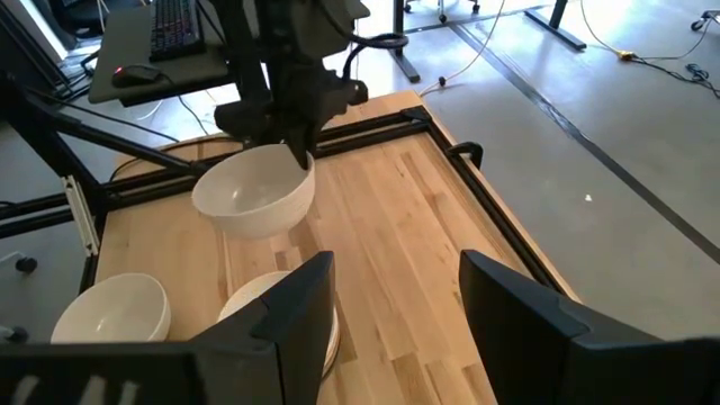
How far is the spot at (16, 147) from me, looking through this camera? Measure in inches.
94.3in
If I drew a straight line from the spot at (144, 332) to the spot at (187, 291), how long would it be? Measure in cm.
8.6cm
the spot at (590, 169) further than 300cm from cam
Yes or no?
no
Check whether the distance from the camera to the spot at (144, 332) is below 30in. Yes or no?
yes
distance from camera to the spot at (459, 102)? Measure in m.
2.706m
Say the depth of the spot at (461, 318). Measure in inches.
22.9in
